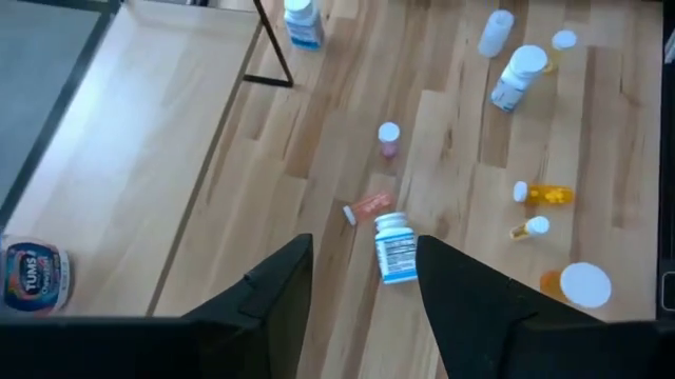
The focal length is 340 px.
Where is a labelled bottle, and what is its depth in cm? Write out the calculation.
Position in the image: (528, 61)
Endpoints: (501, 107), (537, 46)
Apparent size = sqrt((537 - 501)^2 + (107 - 46)^2) = 71 px
True size: about 8.6 cm
Depth = focal length * true size / apparent size = 340 * 8.6 / 71 = 41.2 cm
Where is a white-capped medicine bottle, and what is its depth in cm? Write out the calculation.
Position in the image: (394, 237)
Endpoints: (394, 213), (397, 282)
Apparent size = sqrt((397 - 394)^2 + (282 - 213)^2) = 69 px
True size: about 8.3 cm
Depth = focal length * true size / apparent size = 340 * 8.3 / 69 = 40.9 cm
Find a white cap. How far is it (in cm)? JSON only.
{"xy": [584, 279], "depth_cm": 35.1}
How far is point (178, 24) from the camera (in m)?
0.412
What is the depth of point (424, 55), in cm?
52.8
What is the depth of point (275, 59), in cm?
56.2
